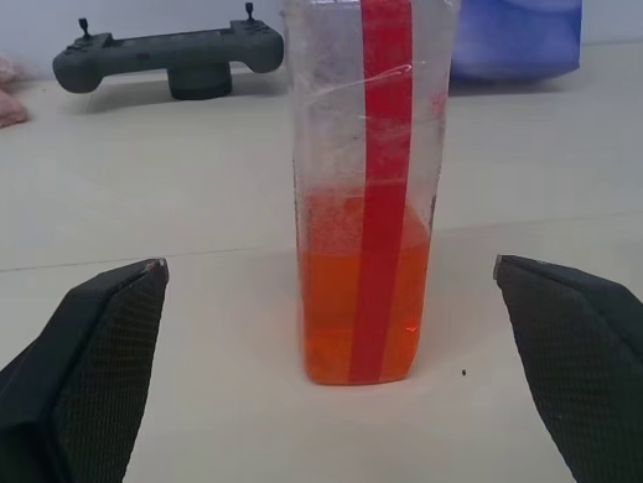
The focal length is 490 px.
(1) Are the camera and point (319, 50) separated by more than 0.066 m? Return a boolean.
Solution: true
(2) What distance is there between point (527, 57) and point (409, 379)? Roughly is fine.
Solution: roughly 0.36 m
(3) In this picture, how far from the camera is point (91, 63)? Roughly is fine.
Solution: roughly 0.41 m
